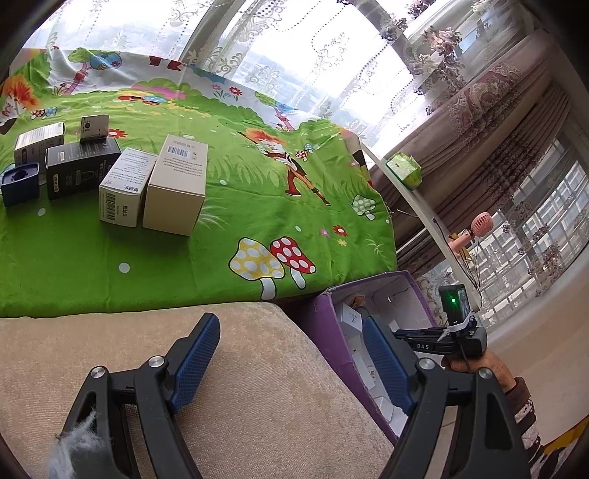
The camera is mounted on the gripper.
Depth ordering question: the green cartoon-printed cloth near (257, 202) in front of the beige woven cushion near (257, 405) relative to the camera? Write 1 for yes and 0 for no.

0

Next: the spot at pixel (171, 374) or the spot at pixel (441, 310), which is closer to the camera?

the spot at pixel (171, 374)

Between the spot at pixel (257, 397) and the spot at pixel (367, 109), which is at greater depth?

the spot at pixel (367, 109)

